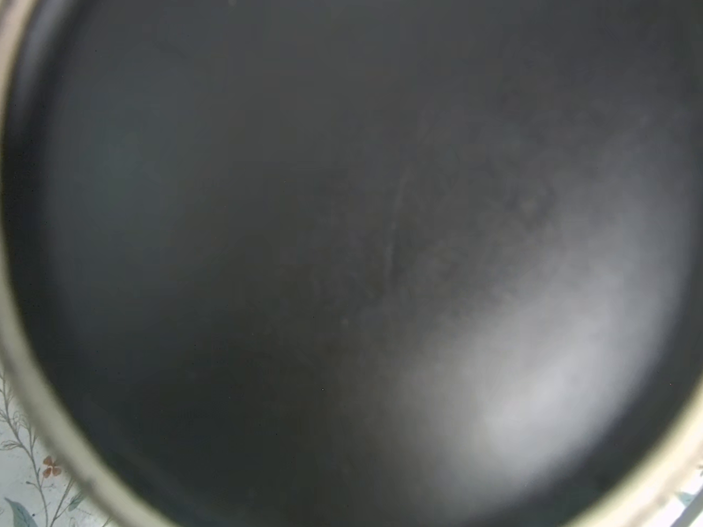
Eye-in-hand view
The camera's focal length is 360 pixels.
point x=668, y=510 distance from viewpoint = 24.4 centimetres
camera depth of point x=390, y=501 = 4.7 centimetres
est. distance point x=390, y=501 to point x=24, y=476 = 31.7 centimetres
